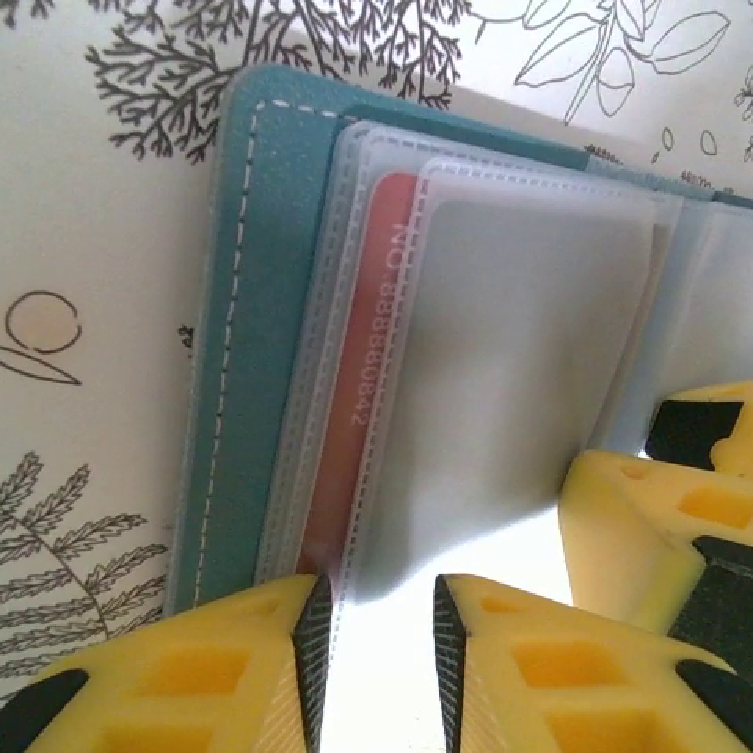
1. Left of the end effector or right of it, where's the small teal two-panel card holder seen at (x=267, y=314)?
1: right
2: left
2: left
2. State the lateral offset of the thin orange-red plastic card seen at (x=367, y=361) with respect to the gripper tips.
0.2 centimetres left
